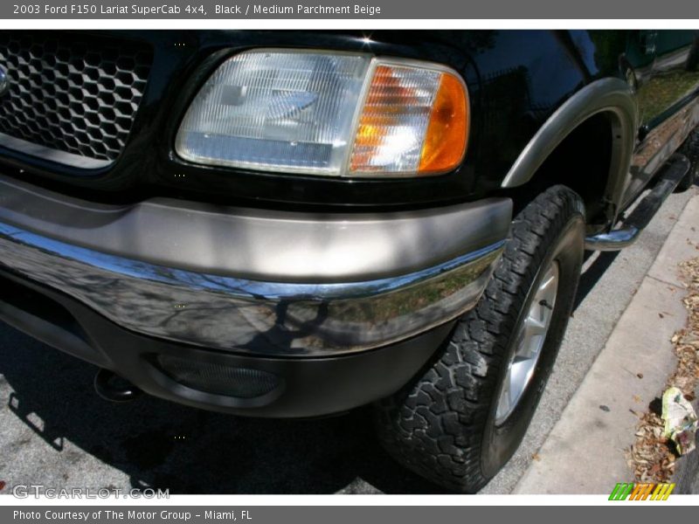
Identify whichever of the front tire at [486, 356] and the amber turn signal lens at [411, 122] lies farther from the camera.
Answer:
That would be the front tire.
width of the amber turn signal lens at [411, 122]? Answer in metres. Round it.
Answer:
It measures about 0.2 m.
